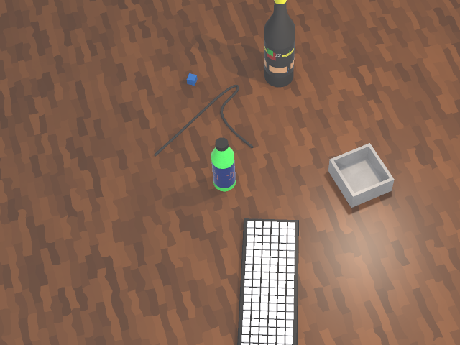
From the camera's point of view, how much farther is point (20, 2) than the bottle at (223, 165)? 0.46m
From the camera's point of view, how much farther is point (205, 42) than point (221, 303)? 0.42m
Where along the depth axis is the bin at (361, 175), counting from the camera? 2.18m
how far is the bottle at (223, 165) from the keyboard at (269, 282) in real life 0.29m
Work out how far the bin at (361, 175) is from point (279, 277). 0.35m
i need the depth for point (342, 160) 2.16m
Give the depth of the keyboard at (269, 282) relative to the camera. 2.02m
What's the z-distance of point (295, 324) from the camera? 1.96m
